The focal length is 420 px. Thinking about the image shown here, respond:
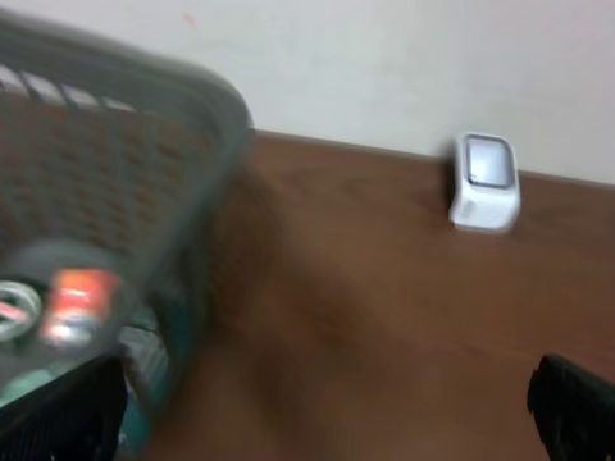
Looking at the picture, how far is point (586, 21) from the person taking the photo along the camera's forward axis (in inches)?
19.59

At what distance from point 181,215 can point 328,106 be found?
18.37 inches

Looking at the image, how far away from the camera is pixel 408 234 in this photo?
1.921ft

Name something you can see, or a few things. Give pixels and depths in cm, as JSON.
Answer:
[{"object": "pale matte wall", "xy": [428, 64], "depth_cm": 57.0}]

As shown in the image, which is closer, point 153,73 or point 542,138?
point 153,73

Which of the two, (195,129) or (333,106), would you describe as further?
(333,106)

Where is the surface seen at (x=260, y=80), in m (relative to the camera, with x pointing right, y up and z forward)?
(-0.069, 0.226, 0.629)

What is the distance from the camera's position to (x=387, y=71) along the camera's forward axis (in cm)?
58.6

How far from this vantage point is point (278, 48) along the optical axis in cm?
58.9

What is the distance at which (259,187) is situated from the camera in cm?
61.5

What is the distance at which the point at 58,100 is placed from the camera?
328 millimetres

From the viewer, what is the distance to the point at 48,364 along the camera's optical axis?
398mm

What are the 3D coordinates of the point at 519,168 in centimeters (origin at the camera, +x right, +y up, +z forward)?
(35.5, 10.4, 67.7)

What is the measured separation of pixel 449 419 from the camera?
1.422 ft

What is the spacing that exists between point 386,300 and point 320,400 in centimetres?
14.9

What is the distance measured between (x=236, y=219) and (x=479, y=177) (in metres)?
0.34

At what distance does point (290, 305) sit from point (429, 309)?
0.17 meters
